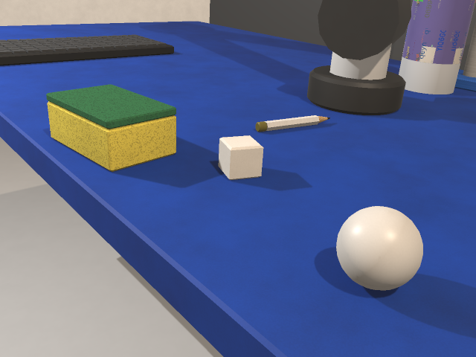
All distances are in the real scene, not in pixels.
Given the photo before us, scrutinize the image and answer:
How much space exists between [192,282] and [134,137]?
14.8 cm

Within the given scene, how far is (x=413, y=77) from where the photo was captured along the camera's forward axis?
630mm

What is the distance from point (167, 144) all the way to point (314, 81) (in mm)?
234

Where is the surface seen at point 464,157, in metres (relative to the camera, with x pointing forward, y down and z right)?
(0.406, -0.018, 0.197)

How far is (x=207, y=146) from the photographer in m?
0.40

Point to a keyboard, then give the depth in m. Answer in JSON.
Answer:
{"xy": [79, 48], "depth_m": 0.714}

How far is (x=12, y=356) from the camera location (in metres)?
1.18

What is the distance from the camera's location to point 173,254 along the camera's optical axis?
0.24 m

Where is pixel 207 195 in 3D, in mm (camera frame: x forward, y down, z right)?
(312, 11, -21)

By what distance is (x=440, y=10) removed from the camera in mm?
585

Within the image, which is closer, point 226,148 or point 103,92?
point 226,148

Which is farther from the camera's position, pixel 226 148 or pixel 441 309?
pixel 226 148

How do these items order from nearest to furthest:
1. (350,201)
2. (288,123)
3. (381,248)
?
(381,248) < (350,201) < (288,123)

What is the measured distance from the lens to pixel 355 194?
1.067 feet

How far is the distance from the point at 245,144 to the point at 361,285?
5.52 inches

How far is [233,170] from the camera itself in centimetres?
33.2

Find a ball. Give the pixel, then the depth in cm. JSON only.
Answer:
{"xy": [379, 248], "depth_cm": 20.6}

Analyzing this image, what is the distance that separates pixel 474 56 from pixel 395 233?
0.56 meters

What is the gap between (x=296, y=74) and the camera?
69.6 cm
